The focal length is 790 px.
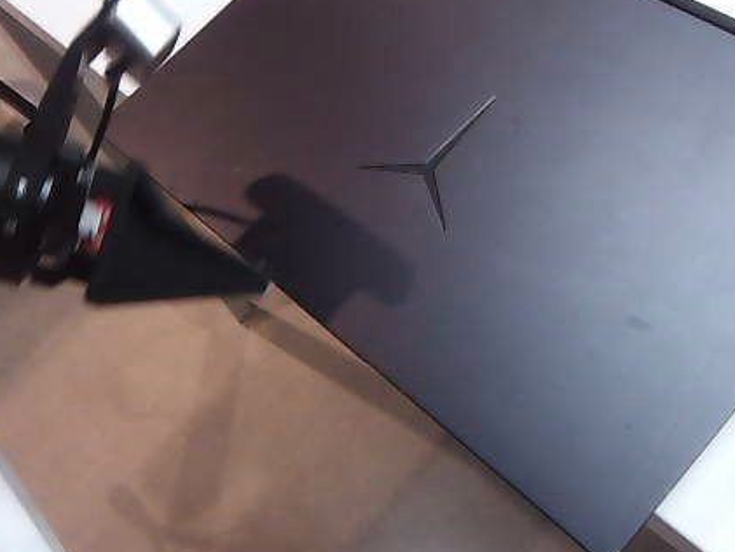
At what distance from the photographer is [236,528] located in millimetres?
1111

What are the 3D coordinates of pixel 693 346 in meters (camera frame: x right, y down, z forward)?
(0.137, 0.030, 0.336)

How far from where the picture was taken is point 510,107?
406 mm

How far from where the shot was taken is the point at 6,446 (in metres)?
1.237

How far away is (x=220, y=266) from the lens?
0.363 metres

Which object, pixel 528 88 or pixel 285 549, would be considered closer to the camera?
pixel 528 88

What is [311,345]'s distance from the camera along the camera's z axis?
3.981 feet

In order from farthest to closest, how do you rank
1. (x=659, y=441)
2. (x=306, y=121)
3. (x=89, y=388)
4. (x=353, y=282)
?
(x=89, y=388), (x=306, y=121), (x=353, y=282), (x=659, y=441)

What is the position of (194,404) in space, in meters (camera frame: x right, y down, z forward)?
(-0.264, 0.196, 1.205)

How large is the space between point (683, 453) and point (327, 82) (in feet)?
0.852

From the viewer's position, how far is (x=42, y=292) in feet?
4.424

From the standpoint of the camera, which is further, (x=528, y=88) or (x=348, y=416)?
(x=348, y=416)

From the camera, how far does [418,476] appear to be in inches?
43.14

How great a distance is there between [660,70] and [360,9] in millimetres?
168

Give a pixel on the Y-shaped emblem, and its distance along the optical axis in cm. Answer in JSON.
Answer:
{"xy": [430, 170], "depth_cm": 40.0}

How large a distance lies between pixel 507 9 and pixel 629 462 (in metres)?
0.248

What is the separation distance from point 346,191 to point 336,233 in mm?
24

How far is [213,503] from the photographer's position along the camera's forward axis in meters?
1.132
